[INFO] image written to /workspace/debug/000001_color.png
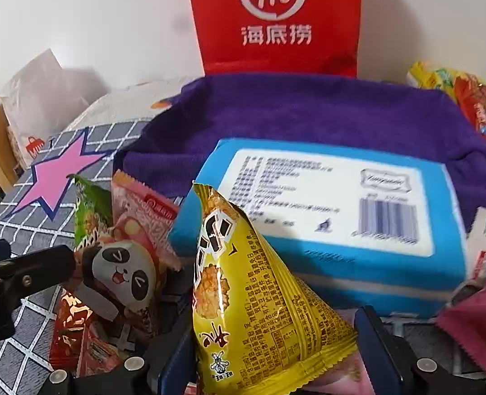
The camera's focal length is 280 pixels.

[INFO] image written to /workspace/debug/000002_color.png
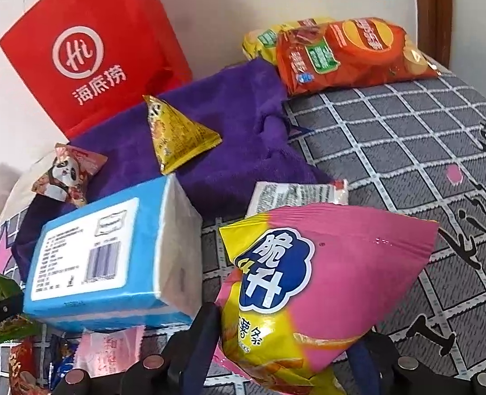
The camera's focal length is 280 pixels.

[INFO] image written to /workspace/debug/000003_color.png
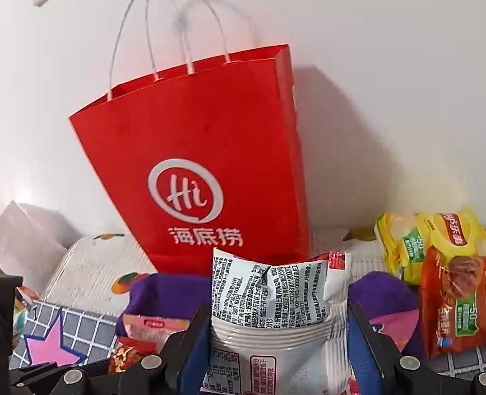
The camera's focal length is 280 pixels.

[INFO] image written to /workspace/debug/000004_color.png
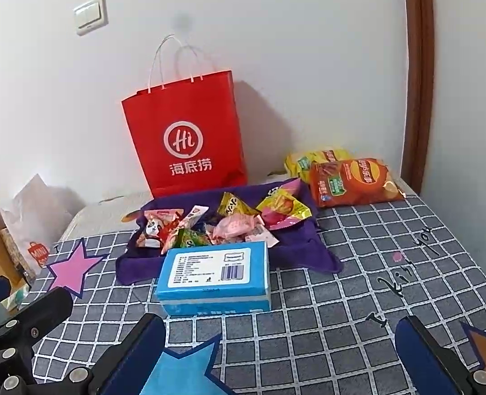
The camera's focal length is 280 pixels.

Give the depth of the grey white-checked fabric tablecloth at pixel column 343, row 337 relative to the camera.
299 mm.
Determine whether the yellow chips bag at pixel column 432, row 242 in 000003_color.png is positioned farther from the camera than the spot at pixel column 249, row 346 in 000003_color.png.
Yes.
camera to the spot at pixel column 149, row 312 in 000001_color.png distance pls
142 mm.
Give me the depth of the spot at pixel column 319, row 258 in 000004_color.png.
404 mm.
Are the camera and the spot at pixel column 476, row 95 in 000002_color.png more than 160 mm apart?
Yes.
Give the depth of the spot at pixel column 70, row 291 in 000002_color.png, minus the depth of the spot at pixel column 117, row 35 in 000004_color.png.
-393 mm.
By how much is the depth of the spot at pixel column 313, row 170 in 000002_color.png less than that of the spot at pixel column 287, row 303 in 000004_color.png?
160 mm.
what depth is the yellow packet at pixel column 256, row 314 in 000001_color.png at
87 mm.
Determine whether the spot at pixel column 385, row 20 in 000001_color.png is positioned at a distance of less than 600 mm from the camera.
Yes.
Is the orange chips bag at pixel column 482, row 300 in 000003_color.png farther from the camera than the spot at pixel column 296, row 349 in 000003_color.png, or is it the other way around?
The orange chips bag at pixel column 482, row 300 in 000003_color.png.
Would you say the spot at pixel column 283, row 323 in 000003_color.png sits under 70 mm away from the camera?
No.
